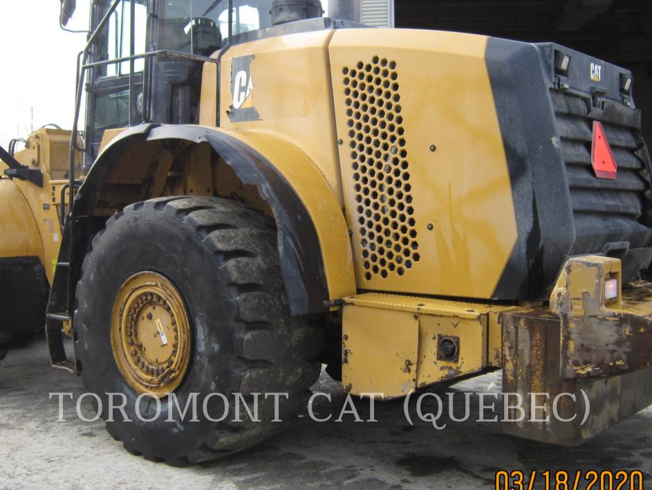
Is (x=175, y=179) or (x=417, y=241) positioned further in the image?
(x=175, y=179)

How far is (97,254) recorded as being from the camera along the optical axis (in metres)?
4.28

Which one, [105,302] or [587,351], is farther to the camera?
[105,302]

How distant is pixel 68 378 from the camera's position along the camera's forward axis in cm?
653

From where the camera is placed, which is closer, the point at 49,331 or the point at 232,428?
the point at 232,428

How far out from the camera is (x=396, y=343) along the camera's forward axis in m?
3.55

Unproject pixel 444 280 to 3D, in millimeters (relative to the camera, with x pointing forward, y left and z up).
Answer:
(3618, -538, -160)

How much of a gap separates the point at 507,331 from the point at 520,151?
0.79 metres

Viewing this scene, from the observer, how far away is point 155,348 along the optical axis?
4056mm

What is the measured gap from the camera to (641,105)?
2399 cm

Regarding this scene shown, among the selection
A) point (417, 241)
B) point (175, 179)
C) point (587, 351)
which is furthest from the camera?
point (175, 179)

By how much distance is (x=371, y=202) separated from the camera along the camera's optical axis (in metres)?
3.81

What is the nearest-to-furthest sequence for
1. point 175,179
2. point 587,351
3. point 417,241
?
1. point 587,351
2. point 417,241
3. point 175,179

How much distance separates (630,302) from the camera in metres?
3.71

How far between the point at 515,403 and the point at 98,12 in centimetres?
402

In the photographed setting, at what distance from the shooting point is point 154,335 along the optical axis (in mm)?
4064

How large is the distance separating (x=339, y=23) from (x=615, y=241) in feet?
5.95

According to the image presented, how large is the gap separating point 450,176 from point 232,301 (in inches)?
44.9

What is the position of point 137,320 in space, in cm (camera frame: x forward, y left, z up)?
(417, 99, -40)

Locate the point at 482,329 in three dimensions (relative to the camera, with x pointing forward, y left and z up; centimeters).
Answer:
(334, -65, -35)

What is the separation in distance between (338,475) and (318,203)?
1.37 m

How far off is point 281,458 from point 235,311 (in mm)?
1044

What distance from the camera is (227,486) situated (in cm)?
381
